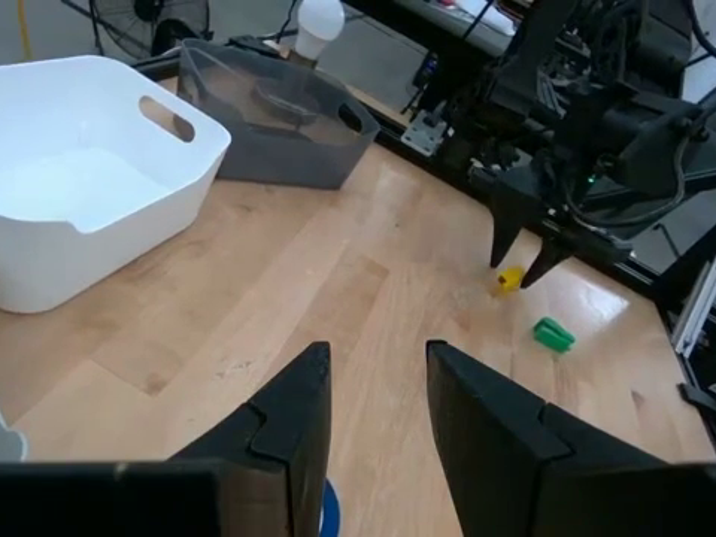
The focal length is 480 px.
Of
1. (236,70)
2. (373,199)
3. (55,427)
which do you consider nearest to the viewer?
(55,427)

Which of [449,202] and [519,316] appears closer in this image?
[519,316]

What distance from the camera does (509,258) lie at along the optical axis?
0.615 metres

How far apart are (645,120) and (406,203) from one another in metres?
0.268

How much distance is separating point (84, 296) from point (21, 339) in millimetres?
48

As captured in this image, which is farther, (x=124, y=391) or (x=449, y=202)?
(x=449, y=202)

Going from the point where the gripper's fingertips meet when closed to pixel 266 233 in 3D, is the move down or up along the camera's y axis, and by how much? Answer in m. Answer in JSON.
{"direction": "up", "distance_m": 0.052}

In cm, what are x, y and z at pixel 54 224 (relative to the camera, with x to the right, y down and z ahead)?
(-15.4, -2.2, 23.5)

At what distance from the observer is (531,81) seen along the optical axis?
0.633m

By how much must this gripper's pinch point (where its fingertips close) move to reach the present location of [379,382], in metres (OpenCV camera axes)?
(0.012, 0.065, 0.253)

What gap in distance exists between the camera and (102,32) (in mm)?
2351

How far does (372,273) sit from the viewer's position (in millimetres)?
462

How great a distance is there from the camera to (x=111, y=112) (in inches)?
15.49

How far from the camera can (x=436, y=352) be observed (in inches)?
3.95

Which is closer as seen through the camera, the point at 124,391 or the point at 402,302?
the point at 124,391

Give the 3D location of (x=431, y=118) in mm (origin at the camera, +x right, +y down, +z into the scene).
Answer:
(121, -248, 810)

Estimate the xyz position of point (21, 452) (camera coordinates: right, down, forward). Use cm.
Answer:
(-11.5, 6.3, 15.7)

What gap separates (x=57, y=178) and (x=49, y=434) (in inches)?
8.67

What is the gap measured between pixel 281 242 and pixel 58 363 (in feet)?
0.704

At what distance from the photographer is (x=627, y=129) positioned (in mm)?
415

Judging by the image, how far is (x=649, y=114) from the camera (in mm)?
412

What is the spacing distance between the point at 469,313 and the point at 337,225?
159 millimetres

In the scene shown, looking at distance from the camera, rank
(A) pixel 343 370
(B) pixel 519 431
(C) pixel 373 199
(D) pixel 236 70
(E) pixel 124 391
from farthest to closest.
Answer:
(D) pixel 236 70 → (C) pixel 373 199 → (A) pixel 343 370 → (E) pixel 124 391 → (B) pixel 519 431

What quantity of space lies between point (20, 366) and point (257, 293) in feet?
0.545

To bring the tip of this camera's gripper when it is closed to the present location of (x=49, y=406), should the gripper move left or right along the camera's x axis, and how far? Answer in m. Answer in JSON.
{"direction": "left", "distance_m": 0.167}

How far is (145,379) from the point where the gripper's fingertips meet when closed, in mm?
220

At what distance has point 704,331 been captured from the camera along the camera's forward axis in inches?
28.06
